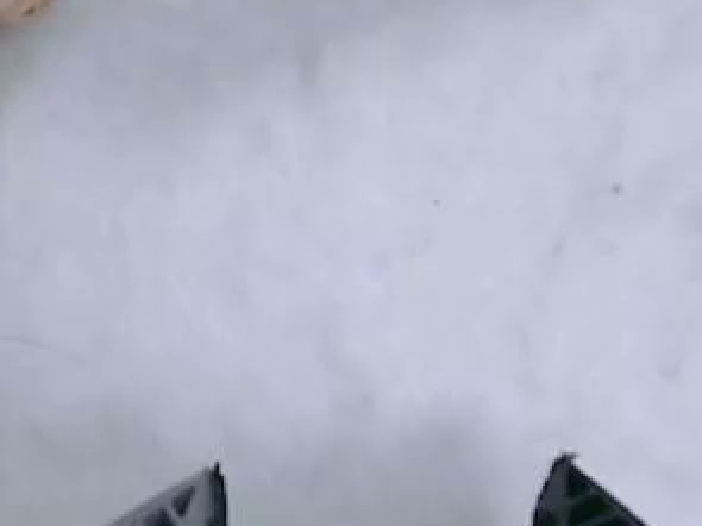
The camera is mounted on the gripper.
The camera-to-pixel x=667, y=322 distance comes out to 173 mm.
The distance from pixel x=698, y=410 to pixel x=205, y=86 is 97 mm.
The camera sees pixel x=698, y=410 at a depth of 170 mm.
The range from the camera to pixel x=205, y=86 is 187 mm.
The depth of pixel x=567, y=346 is 174 mm.
